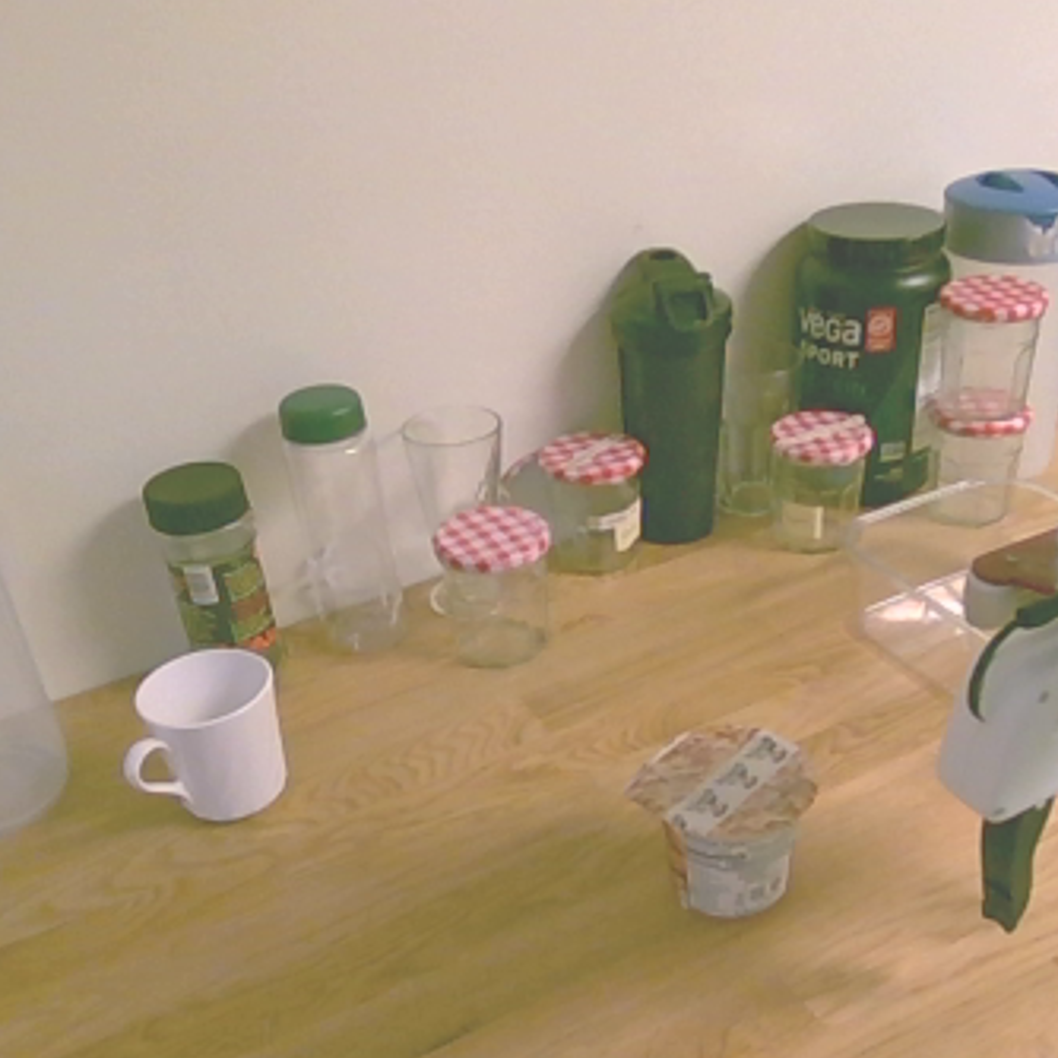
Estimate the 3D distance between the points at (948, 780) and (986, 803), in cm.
2.1
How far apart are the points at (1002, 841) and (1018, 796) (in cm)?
6.2
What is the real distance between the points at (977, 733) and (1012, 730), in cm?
1.7
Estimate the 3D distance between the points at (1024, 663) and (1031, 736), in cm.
3.2
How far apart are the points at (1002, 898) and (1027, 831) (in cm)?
5.7
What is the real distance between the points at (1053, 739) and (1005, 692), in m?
0.04
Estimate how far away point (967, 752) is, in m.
0.52
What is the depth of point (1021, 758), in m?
0.51
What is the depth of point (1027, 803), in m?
0.55
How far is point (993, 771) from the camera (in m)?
0.51
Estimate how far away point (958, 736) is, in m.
0.52
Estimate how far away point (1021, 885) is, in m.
0.58
